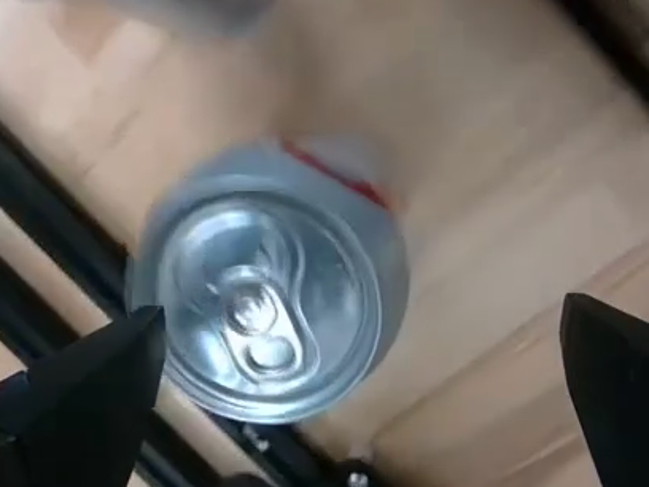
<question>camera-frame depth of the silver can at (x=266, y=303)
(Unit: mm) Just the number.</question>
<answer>142</answer>
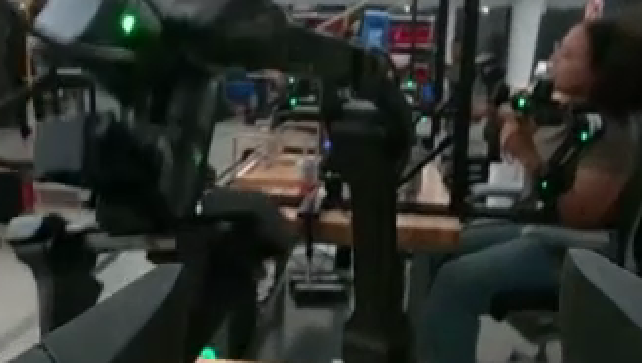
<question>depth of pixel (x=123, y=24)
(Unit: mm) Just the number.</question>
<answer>355</answer>
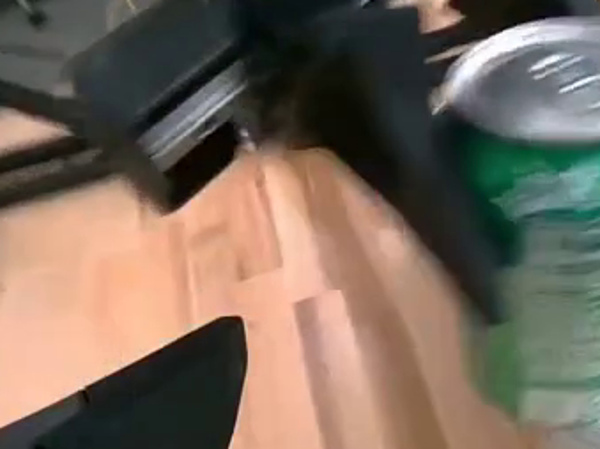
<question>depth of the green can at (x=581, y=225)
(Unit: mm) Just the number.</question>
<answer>123</answer>
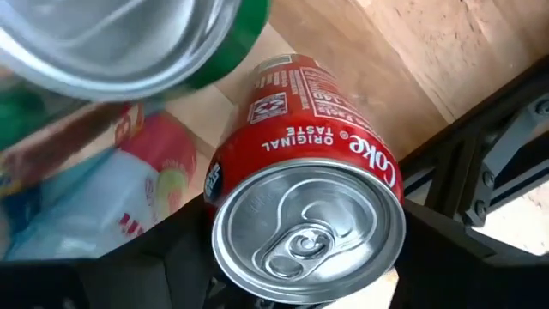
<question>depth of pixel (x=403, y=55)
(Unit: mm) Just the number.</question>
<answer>175</answer>
